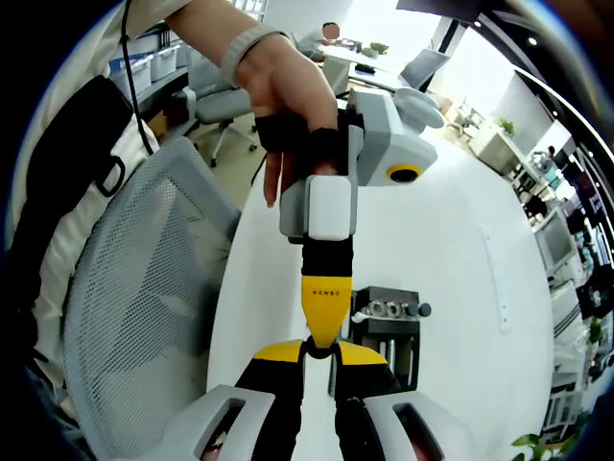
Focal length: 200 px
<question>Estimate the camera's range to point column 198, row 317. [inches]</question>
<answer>Around 9.6 in</answer>
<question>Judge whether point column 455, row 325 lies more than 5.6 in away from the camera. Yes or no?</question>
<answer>Yes</answer>
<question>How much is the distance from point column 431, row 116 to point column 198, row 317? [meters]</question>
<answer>Around 0.346 m</answer>
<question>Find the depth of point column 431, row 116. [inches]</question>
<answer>Around 4.2 in</answer>
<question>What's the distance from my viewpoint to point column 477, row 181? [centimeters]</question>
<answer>Around 57.1 cm</answer>
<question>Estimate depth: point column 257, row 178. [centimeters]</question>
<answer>Around 34.8 cm</answer>
